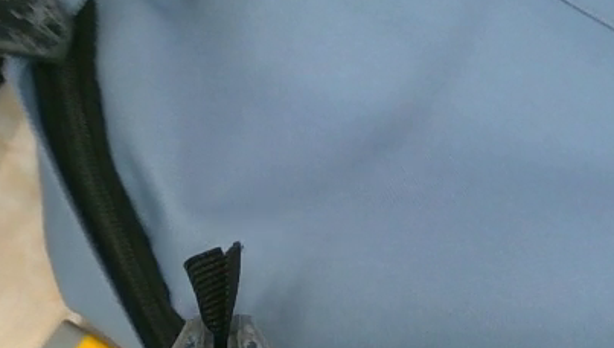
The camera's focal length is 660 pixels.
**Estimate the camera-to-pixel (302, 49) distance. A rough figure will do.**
213mm

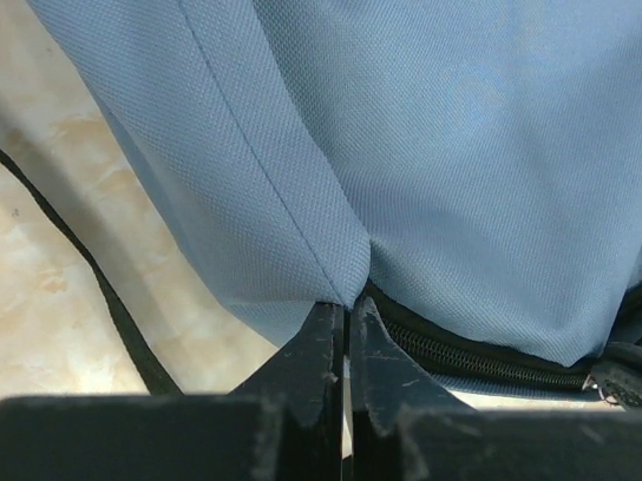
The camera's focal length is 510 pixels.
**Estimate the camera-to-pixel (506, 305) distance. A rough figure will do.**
174mm

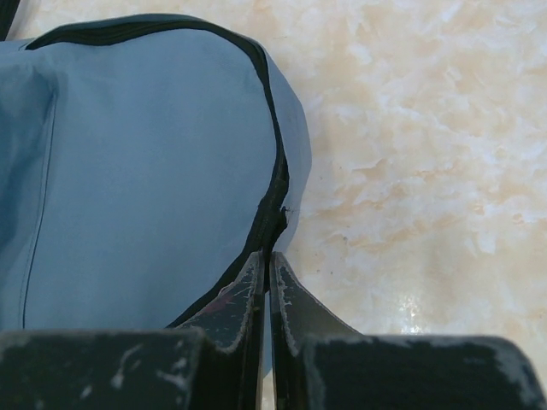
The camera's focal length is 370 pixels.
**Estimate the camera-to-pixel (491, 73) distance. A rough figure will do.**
303mm

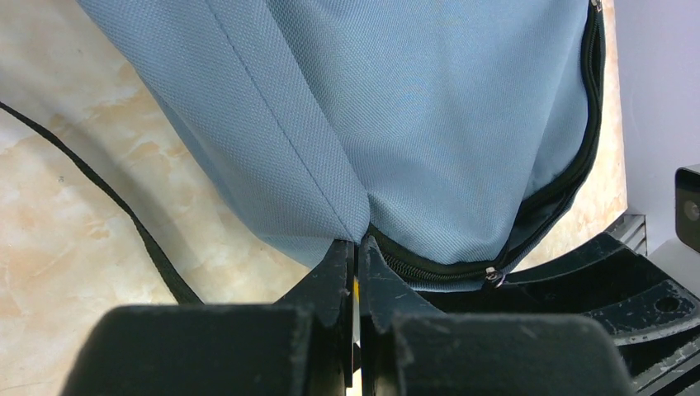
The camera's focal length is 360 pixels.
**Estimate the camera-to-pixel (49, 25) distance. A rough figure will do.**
155mm

